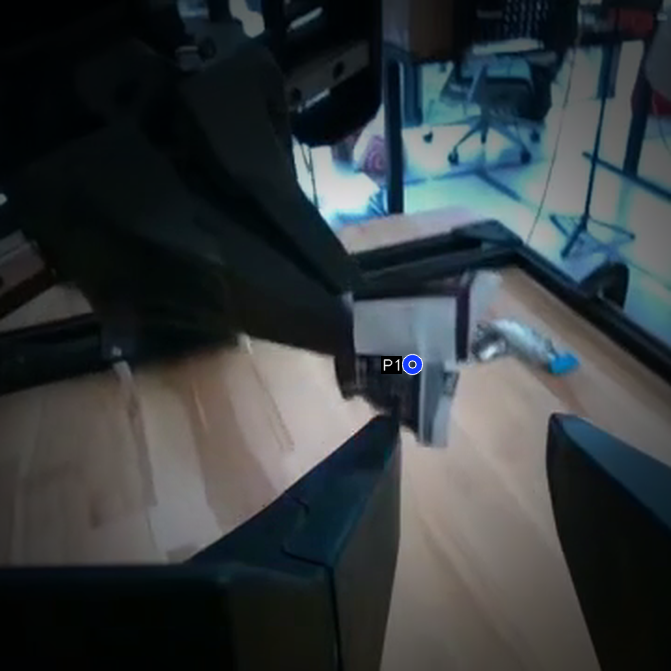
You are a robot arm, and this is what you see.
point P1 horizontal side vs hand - left
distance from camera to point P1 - 0.12 m
